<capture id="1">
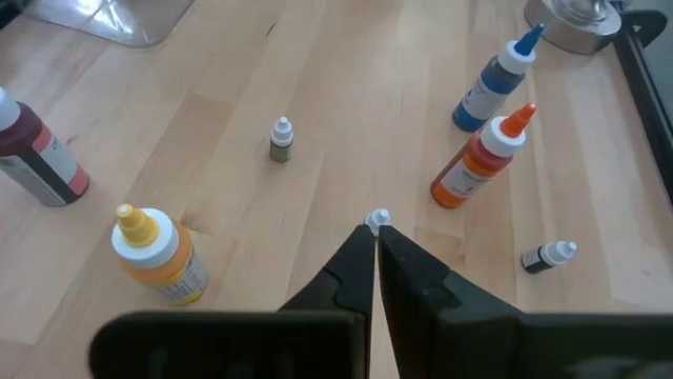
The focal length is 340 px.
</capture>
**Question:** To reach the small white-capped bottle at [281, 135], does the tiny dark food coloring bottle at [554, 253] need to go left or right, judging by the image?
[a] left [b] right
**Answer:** [a] left

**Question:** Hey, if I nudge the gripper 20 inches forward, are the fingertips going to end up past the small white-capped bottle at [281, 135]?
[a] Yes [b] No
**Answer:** [a] Yes

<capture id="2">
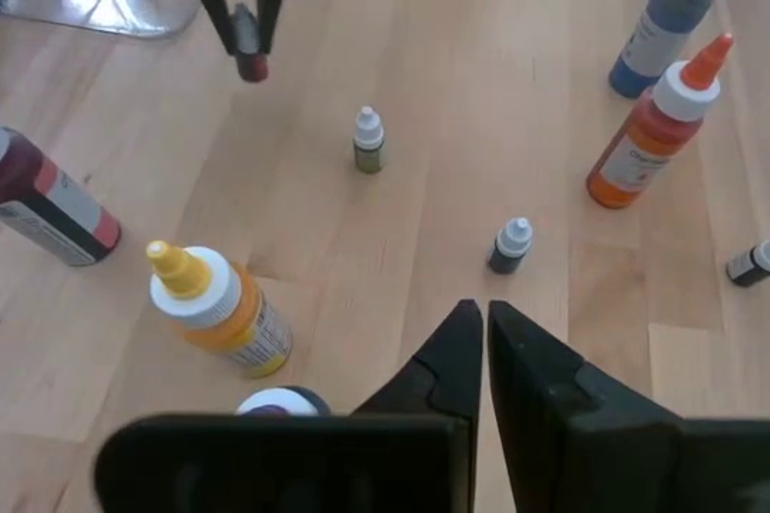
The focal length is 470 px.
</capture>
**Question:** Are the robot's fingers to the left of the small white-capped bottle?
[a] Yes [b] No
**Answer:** [b] No

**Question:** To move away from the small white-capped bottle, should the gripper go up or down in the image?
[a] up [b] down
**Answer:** [b] down

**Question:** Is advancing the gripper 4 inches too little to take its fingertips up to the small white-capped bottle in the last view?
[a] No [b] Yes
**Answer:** [b] Yes

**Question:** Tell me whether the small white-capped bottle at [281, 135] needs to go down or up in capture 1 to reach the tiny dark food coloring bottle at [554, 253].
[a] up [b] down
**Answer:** [b] down

